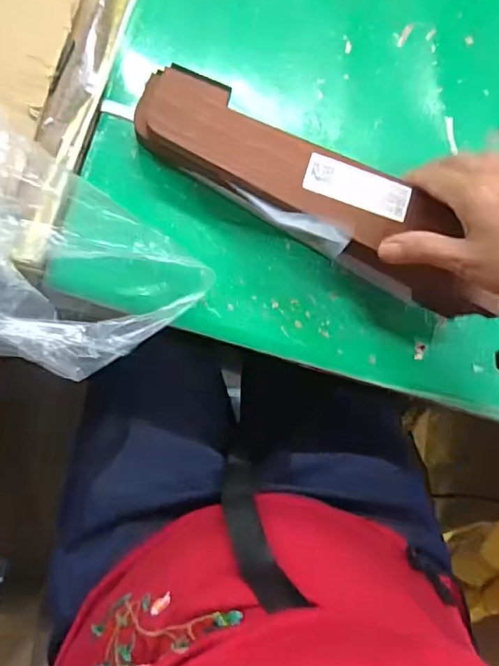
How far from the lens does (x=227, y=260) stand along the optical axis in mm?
413

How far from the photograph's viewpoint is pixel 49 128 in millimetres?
401

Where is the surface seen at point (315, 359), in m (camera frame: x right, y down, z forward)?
(0.052, 0.021, 0.411)

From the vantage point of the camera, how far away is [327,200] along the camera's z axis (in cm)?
38.0

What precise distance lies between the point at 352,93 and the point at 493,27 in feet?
0.491

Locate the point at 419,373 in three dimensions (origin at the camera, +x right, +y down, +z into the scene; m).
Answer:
(0.138, 0.033, 0.424)

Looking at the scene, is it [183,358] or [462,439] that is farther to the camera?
[462,439]

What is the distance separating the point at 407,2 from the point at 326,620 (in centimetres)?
49.4

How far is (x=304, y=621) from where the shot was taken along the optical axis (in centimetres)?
30.2

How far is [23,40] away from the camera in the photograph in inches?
15.61

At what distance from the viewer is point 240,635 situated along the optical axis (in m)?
0.288

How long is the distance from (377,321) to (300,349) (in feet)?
0.224

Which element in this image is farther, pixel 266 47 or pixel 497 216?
pixel 266 47

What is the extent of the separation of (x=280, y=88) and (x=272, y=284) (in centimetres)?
17.0

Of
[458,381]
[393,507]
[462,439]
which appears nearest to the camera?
[458,381]

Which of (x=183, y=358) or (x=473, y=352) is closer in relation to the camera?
(x=473, y=352)

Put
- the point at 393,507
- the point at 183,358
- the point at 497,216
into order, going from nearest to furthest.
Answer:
1. the point at 497,216
2. the point at 393,507
3. the point at 183,358

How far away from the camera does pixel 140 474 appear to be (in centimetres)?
49.7

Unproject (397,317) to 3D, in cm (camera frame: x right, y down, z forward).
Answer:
(12.0, -1.3, 42.2)

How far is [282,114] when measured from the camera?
1.404 feet

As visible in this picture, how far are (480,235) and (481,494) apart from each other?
0.720 metres

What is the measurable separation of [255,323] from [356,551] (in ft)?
0.604

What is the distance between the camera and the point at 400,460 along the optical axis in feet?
1.678
